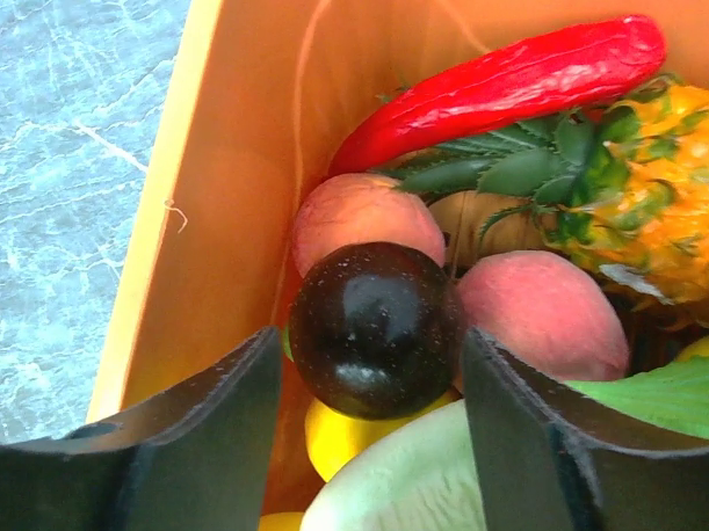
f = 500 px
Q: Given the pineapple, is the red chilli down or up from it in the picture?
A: up
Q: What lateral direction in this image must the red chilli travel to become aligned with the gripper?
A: left
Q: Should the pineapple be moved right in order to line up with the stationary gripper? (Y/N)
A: N
